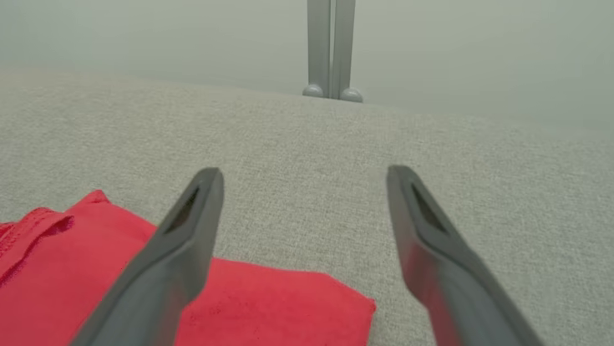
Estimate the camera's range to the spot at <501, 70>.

0.636 metres

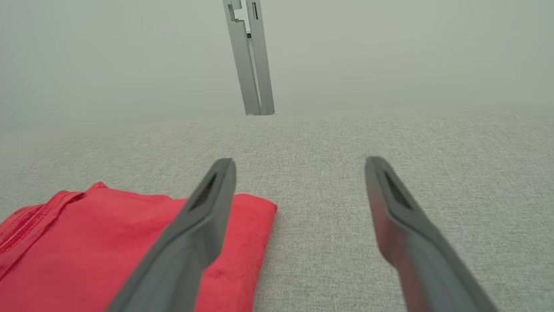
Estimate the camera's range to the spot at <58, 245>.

0.247 metres

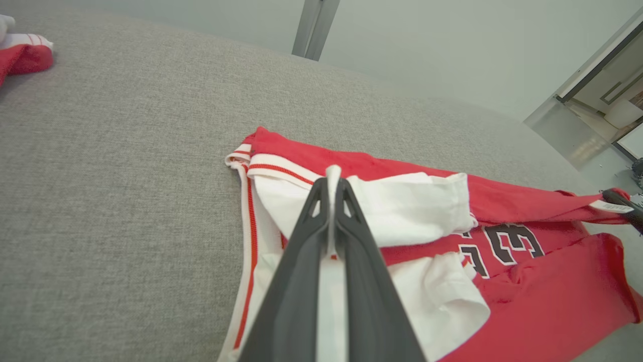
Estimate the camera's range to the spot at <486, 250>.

0.201 metres

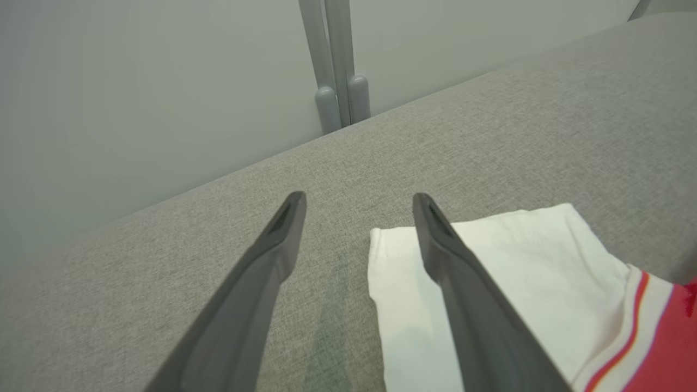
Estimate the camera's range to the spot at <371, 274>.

0.154 metres

